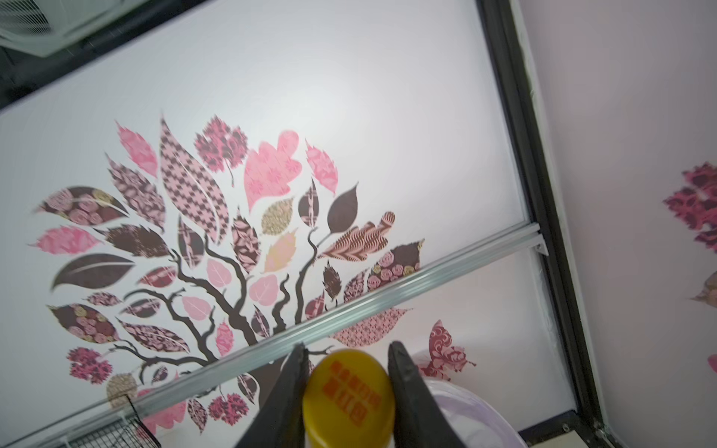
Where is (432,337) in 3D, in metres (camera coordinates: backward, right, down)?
(-0.540, 0.182, 0.251)

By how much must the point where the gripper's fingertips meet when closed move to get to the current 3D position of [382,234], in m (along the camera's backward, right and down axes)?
(-0.377, 0.065, -0.012)

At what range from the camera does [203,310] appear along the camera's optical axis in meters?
0.493

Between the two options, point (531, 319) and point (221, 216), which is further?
point (531, 319)

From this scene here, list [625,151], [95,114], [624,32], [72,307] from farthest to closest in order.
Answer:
[72,307]
[95,114]
[625,151]
[624,32]

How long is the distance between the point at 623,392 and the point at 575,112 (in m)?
0.490

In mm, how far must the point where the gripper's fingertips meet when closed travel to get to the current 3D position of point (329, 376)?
15

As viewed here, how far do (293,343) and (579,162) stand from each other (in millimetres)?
542

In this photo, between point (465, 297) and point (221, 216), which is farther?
point (465, 297)

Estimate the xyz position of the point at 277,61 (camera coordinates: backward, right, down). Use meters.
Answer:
(-0.395, -0.110, -0.223)

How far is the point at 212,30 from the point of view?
1.254 feet

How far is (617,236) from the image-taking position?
1.129 ft

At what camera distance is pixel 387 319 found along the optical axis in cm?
52.3

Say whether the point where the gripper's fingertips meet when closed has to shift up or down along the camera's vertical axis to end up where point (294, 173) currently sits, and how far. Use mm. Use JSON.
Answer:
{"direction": "up", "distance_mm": 114}

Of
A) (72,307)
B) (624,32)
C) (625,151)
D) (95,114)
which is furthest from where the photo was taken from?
(72,307)

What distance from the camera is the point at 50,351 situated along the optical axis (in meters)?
0.496

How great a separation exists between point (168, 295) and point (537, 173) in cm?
69.5

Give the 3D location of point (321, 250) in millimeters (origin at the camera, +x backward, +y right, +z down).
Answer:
(-473, -50, 66)

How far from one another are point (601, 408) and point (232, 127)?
0.890 m

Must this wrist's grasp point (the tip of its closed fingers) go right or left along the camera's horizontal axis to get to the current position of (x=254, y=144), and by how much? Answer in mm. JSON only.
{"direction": "left", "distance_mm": 156}

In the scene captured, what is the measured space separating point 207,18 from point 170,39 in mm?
65

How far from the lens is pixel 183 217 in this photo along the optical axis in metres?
0.446

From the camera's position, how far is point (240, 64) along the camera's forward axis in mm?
394

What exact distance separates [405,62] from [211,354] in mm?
636

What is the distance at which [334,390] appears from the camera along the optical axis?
0.256ft

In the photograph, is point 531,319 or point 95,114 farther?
point 531,319

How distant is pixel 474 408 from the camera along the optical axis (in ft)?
1.231
